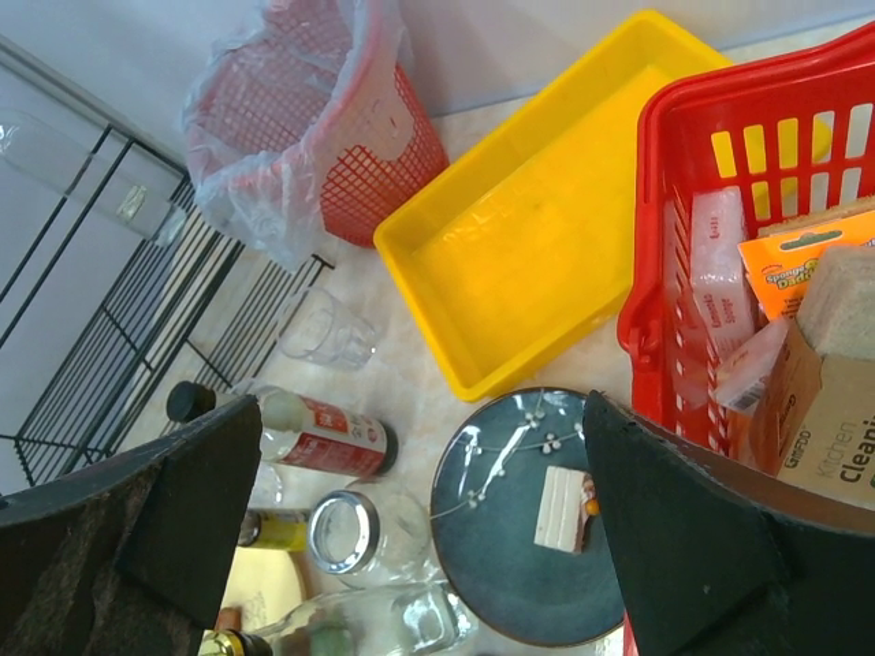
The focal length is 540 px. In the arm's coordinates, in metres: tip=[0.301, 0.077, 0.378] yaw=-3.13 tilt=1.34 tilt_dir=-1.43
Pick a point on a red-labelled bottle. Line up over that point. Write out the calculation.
Red-labelled bottle: pixel (315, 435)
Spot straight below the gripper: (637, 520)
Gap right in the image ≈ -0.243 m
Gap up in the image ≈ 0.073 m
Image right, in the arm's axes = (cos(yaw), sin(yaw)) = (cos(-3.13), sin(-3.13)) = (-1.000, -0.012)
Image up, in the arm's axes = (-sin(yaw), cos(yaw)) = (0.012, -1.000)
Move = gap right * image right + gap up * image up = -0.243 * (-1.000, -0.012) + 0.073 * (0.012, -1.000) = (0.244, -0.070) m
New position = tip + move = (0.301, 0.077) + (0.244, -0.070) = (0.545, 0.007) m
Length of the move = sqrt(0.244^2 + (-0.070)^2) = 0.254 m
Already lined up (within 0.02 m)? 0.254 >= 0.02, so no
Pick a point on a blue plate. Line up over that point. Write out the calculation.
Blue plate: pixel (506, 533)
Spot straight below the gripper: (637, 520)
Gap right in the image ≈ -0.116 m
Gap up in the image ≈ -0.005 m
Image right, in the arm's axes = (cos(yaw), sin(yaw)) = (cos(-3.13), sin(-3.13)) = (-1.000, -0.012)
Image up, in the arm's axes = (-sin(yaw), cos(yaw)) = (0.012, -1.000)
Move = gap right * image right + gap up * image up = -0.116 * (-1.000, -0.012) + (-0.005) * (0.012, -1.000) = (0.116, 0.006) m
New position = tip + move = (0.301, 0.077) + (0.116, 0.006) = (0.417, 0.083) m
Length of the move = sqrt(0.116^2 + 0.006^2) = 0.116 m
Already lined up (within 0.02 m)? 0.116 >= 0.02, so no
